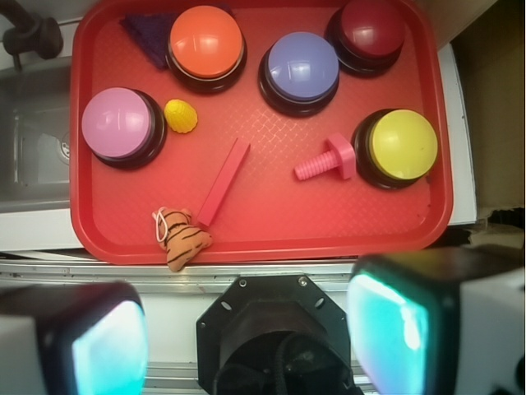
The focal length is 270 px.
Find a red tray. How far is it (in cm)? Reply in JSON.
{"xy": [271, 240], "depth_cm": 29.0}
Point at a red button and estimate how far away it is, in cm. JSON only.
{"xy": [371, 28], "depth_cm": 27.2}
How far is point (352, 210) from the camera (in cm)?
29.6
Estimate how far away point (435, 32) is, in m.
0.301
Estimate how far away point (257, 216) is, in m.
0.290
